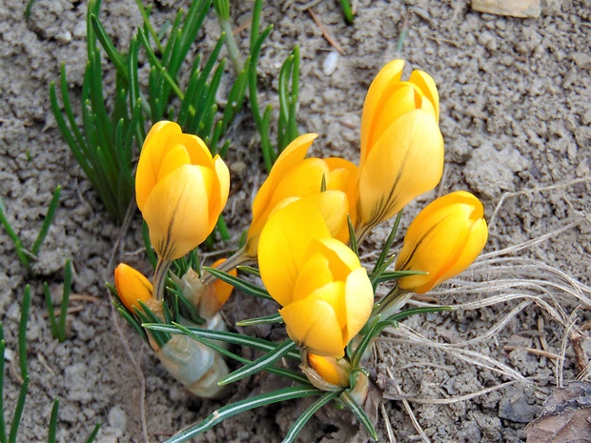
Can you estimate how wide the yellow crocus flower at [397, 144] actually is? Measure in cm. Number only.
2.2
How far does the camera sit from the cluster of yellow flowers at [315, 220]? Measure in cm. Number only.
25.5
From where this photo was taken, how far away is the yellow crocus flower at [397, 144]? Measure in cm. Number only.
26.3
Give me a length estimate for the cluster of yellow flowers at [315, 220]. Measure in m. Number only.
0.098
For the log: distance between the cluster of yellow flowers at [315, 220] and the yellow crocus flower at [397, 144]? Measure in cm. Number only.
3.1
